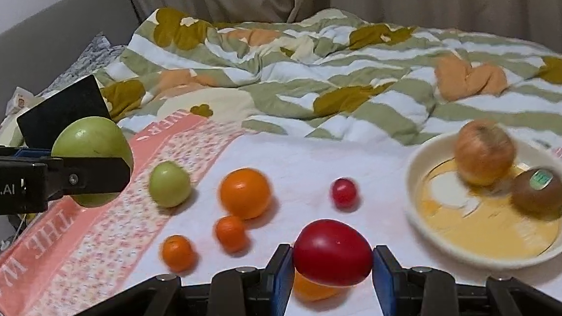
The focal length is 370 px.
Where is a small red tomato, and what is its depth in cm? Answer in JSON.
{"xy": [343, 192], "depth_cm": 38.3}
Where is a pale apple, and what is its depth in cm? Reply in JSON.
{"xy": [484, 153], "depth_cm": 34.8}
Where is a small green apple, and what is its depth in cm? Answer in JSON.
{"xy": [169, 184], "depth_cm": 39.6}
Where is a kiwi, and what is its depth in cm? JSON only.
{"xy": [539, 190], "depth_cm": 32.2}
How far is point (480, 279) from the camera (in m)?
0.302
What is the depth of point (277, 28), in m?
1.374
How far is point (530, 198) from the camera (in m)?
0.329
